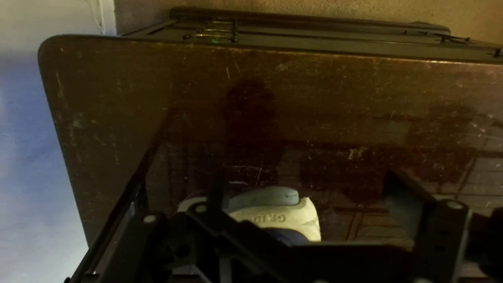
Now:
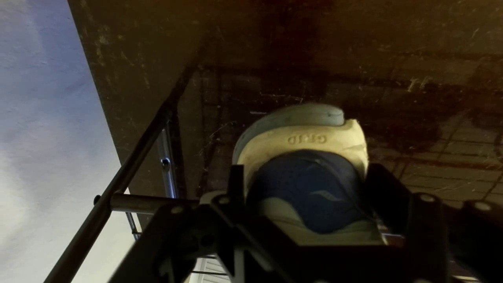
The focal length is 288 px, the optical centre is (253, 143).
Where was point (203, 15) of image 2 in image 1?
[171, 103]
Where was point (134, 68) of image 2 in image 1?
[105, 147]
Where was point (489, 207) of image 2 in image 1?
on the gripper
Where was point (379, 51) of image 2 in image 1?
[321, 128]
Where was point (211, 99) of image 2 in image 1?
[178, 172]
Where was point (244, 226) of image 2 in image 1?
on the gripper
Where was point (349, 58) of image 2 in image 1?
[297, 134]
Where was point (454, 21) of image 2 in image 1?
[376, 105]
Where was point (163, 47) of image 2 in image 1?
[134, 129]
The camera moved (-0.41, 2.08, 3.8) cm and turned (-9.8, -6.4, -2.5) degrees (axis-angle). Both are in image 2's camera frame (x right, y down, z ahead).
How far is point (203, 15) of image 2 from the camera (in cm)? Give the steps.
Match in image 1: (171, 103)
Lens distortion: small
With the camera's turn undone = (171, 103) rotated by (9.8, 6.4, 2.5) degrees = (205, 50)
Parallax in y = 50 − 15 = 35 px
Pixels from centre = 50 − 143 = -93 px
Depth = (focal length × move down − pixels from centre × move ahead) ÷ parallax = (288 × 2.08 − (-93) × 3.8) ÷ 35 = (599.04 − (-353.4)) ÷ 35 = 952.44 ÷ 35 = 27.2 cm
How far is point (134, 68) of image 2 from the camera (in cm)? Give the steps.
Match in image 1: (105, 147)
Lens distortion: small
With the camera's turn undone = (105, 147) rotated by (9.8, 6.4, 2.5) degrees = (143, 93)
Parallax in y = 93 − 68 = 25 px
Pixels from centre = 93 − 143 = -50 px
Depth = (focal length × move down − pixels from centre × move ahead) ÷ parallax = (288 × 2.08 − (-50) × 3.8) ÷ 25 = (599.04 − (-190)) ÷ 25 = 789.04 ÷ 25 = 31.6 cm
